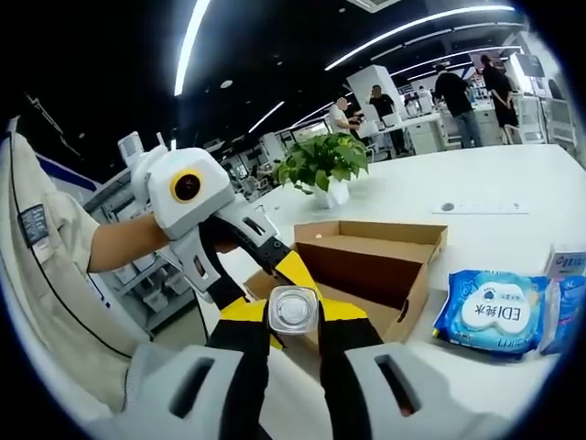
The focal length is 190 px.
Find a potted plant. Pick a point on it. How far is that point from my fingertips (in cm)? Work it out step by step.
Where the fingertips would meet: pixel (309, 295), depth ~ 12.8 cm
Potted plant: pixel (322, 162), depth ~ 66.6 cm
Forward = object depth - fingertip depth = 66.6 - 12.8 = 53.8 cm
Right of the fingertips ~ 9.4 cm
Down from the fingertips ~ -24.8 cm
Total distance = sqrt(forward**2 + right**2 + down**2) = sqrt(53.8**2 + 9.4**2 + (-24.8)**2) = 60.0 cm
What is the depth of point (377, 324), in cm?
24.1
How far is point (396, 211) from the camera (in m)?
0.509
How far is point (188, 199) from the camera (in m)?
0.141
